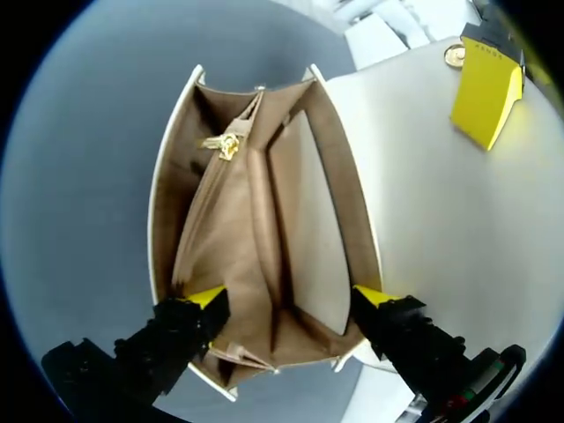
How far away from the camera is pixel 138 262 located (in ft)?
0.412

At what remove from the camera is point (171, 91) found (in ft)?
0.450

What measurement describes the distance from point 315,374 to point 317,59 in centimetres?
58.4

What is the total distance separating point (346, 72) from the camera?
318 millimetres

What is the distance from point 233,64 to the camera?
0.579 feet

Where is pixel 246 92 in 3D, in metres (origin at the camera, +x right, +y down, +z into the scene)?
(-0.055, -0.158, 0.189)

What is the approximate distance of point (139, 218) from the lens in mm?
128

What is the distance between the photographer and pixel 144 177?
13.0 centimetres

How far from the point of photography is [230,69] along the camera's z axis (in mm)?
174

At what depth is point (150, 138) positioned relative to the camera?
131mm

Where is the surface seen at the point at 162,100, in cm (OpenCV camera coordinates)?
(-13.6, -12.7, 13.3)

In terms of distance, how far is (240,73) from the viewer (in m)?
0.182

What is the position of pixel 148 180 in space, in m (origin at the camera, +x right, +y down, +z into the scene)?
(-0.131, -0.036, 0.133)
